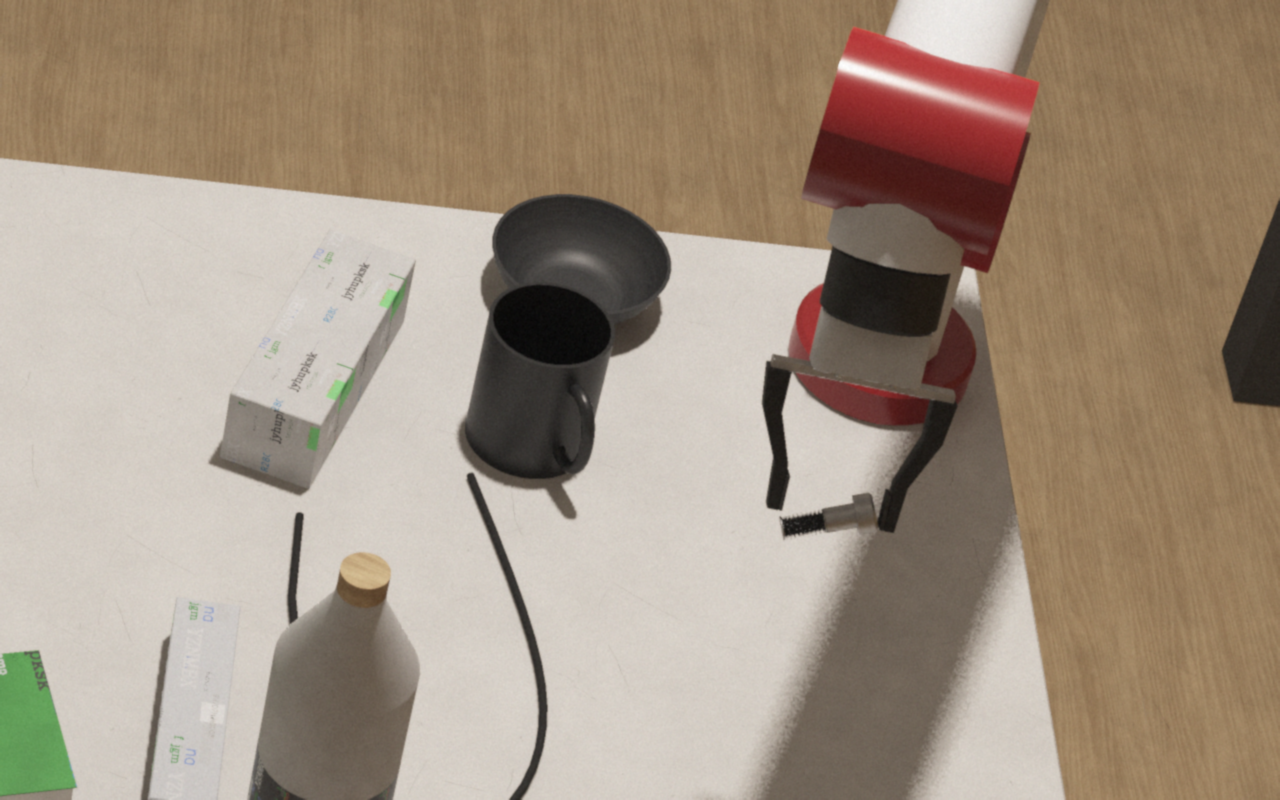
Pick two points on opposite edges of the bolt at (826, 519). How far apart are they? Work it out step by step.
Real size ≈ 5.7 cm
Edge pixels: (781, 527), (874, 512)
Apparent size = √((874 − 781)² + (527 − 512)²) = 94 px
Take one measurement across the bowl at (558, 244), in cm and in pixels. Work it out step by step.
Real size ≈ 13.5 cm
Edge pixels: (497, 223), (667, 282)
Apparent size = √((667 − 497)² + (282 − 223)²) = 180 px
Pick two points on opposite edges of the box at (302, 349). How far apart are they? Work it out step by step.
Real size ≈ 8.5 cm
Edge pixels: (268, 330), (366, 385)
Apparent size = √((366 − 268)² + (385 − 330)²) = 112 px
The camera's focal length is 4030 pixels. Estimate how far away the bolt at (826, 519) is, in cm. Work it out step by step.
Distance from the camera = focal length × real size ÷ apparent size = 4030 × 5.7 ÷ 94 = 244.4 cm
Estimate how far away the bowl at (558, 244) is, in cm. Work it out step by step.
Distance from the camera = focal length × real size ÷ apparent size = 4030 × 13.5 ÷ 180 = 302.2 cm
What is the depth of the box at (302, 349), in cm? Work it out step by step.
Distance from the camera = focal length × real size ÷ apparent size = 4030 × 8.5 ÷ 112 = 305.8 cm
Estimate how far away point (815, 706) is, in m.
2.775
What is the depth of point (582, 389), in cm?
282.7
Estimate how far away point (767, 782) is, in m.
2.714
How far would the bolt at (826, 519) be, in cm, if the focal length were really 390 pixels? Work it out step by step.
Distance from the camera = focal length × real size ÷ apparent size = 390 × 5.7 ÷ 94 = 23.6 cm
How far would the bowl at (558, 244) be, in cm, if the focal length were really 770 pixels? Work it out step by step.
Distance from the camera = focal length × real size ÷ apparent size = 770 × 13.5 ÷ 180 = 57.8 cm
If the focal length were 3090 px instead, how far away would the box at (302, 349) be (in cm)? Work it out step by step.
Distance from the camera = focal length × real size ÷ apparent size = 3090 × 8.5 ÷ 112 = 234.5 cm
